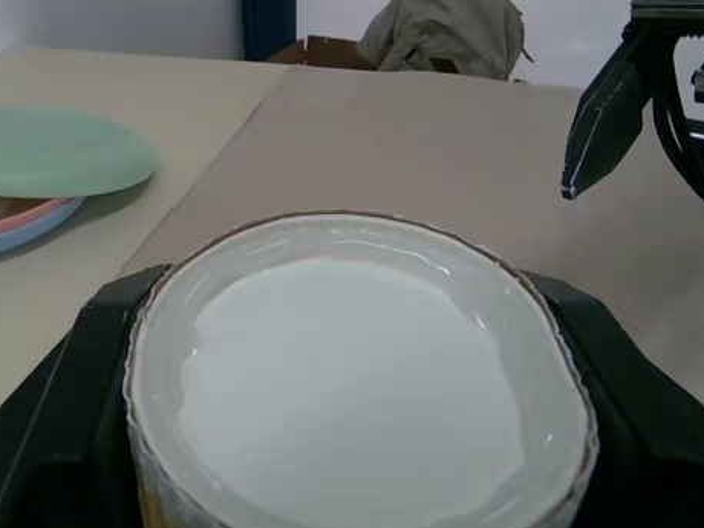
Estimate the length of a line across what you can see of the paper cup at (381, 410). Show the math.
True size ≈ 4.7 cm
Endpoints: (127, 408), (592, 412)
Apparent size = √((592 − 127)² + (412 − 408)²) = 465 px
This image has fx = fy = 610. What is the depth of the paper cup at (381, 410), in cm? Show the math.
Distance = focal length × true size / apparent size = 610 × 4.7 / 465 = 6.2 cm
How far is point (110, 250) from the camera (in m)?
0.441
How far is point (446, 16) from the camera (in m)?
1.085
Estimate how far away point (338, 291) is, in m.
0.074
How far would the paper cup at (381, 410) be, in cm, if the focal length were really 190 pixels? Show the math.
Distance = focal length × true size / apparent size = 190 × 4.7 / 465 = 1.9 cm
